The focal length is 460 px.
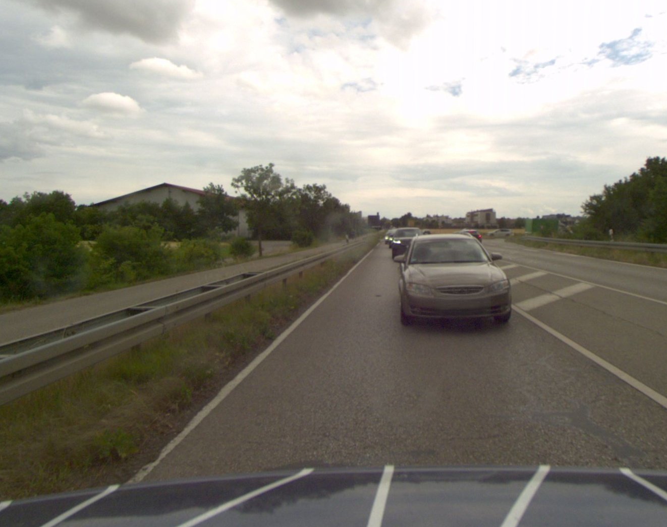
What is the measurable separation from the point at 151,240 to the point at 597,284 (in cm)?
1654

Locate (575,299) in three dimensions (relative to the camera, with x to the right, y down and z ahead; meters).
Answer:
(5.35, 0.81, 9.52)

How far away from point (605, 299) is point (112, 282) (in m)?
14.3

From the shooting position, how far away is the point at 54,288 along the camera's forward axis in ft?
44.1

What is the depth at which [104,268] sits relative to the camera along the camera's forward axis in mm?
15417

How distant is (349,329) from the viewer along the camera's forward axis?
25.9ft

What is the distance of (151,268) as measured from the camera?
61.1 ft

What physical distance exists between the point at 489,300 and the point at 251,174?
2818 centimetres

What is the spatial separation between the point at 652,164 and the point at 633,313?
49.3 meters

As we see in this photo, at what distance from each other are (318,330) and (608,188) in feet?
118

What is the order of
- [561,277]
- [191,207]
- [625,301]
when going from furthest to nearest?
[191,207], [561,277], [625,301]

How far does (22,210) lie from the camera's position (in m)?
77.9

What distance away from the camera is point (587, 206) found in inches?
1420

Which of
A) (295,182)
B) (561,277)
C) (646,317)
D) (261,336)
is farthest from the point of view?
(295,182)

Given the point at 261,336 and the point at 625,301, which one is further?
the point at 625,301

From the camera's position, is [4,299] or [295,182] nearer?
[4,299]

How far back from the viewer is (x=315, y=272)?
48.6 feet

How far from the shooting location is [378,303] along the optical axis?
10469 millimetres

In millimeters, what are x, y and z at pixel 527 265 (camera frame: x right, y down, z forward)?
(8222, 88, 18348)

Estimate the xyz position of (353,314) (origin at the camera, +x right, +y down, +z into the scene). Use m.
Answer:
(0.48, 1.00, 9.26)

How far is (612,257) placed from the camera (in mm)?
18671

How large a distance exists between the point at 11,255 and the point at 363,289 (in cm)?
901
